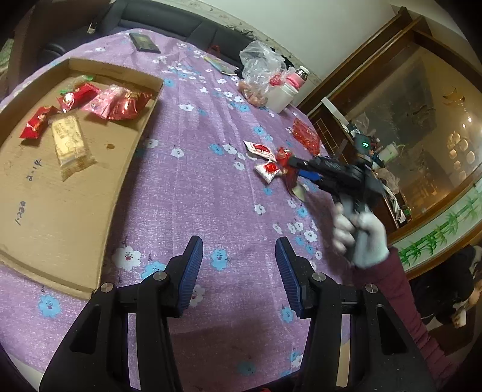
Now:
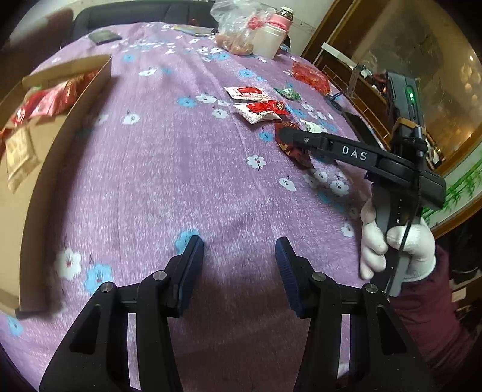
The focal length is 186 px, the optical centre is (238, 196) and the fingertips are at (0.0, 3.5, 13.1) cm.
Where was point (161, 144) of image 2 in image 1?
[201, 182]
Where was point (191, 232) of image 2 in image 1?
[221, 250]
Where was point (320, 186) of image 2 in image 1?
[297, 233]
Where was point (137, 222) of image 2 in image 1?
[186, 237]
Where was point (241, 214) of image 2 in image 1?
[250, 243]
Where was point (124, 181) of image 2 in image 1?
[176, 205]
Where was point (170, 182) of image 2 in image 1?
[207, 214]
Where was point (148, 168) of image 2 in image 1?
[192, 199]
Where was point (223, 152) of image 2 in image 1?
[240, 198]
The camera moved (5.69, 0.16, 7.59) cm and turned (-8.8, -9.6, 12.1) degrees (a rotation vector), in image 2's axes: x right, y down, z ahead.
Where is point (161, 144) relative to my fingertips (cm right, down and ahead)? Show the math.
In image 1: (201, 182)
Lens distortion: too large to triangulate
Depth by eye ≈ 15.9 cm
Right of the camera ≈ -7.2 cm
Down from the camera ≈ -4.9 cm
Offset = (right, down, depth) − fingertips = (-7.2, -4.9, 15.9) − (0.0, 3.5, 13.1) = (-7.2, -8.4, 2.8) cm
Would closing now pinch that exact spot? no
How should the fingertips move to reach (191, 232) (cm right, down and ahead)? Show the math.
In image 1: (221, 250)
Lens distortion: small
Corrected for the turn = (221, 250) rotated by (8.8, 9.6, -12.1) degrees = (261, 219)
Disparity in x = 261 − 191 = 70 px
Pixels from centre = 261 − 238 = 23 px
Depth = (focal length × move right − pixels from centre × move ahead) / disparity = (186 × 5.69 − 23 × 7.59) / 70 = (1058.34 − 174.57) / 70 = 883.77 / 70 = 12.6 cm
Right of the camera = (x − centre x) × depth / focal length = (191 − 238) × 12.6 / 186 = -3.2 cm
Down from the camera = (y − centre y) × depth / focal length = (232 − 196) × 12.6 / 186 = 2.4 cm
Offset = (right, down, depth) − fingertips = (-3.2, 2.4, 12.6) − (0.0, 3.5, 13.1) = (-3.2, -1.1, -0.5) cm
Would closing now pinch that exact spot? maybe
